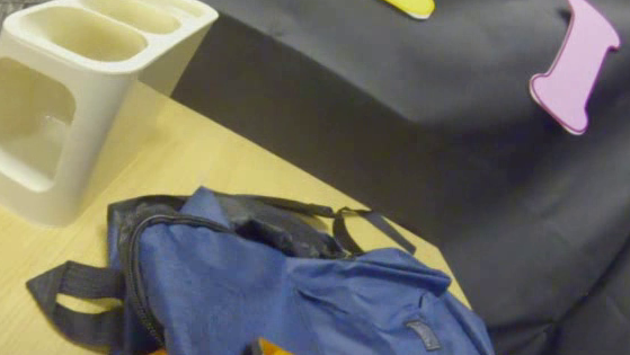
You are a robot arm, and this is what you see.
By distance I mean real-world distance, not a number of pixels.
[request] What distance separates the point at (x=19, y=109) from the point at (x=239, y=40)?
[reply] Around 40.1cm
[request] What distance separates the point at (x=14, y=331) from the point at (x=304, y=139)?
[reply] Around 53.6cm
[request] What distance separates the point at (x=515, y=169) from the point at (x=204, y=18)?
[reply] Around 58.9cm
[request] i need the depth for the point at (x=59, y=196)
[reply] Around 21.4cm
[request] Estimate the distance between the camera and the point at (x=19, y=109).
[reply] Around 20.8cm
